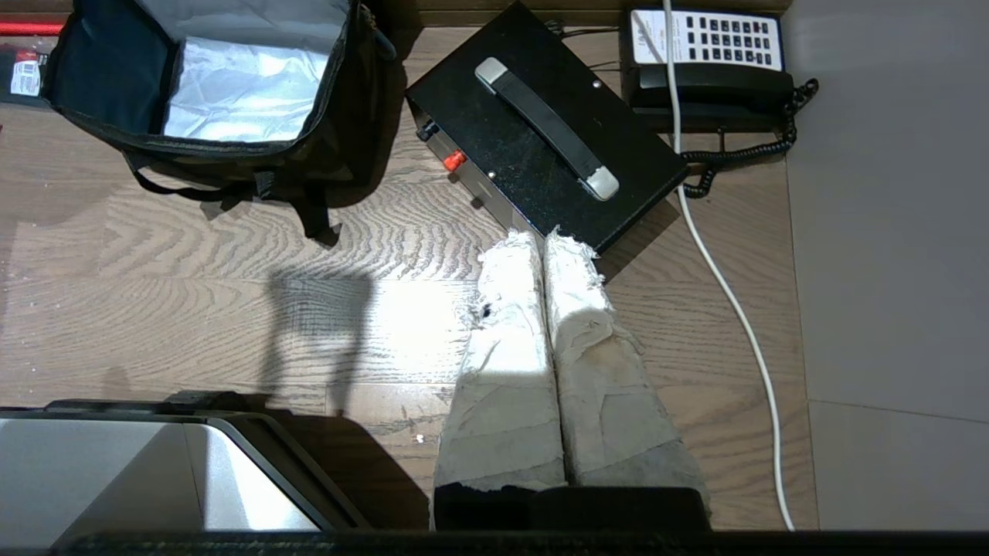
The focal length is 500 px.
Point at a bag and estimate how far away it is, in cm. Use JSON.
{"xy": [221, 87], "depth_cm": 69.6}
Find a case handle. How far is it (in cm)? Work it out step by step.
Location: (499, 79)
Edges: (483, 61), (614, 194)
Size in the image = sqrt((614 - 483)^2 + (194 - 61)^2) = 187 px
True size: about 20.2 cm
Depth = focal length * true size / size in the image = 500 * 20.2 / 187 = 54.0 cm
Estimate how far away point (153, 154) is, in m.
0.52
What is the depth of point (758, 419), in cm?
63.1
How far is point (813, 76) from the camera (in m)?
0.61
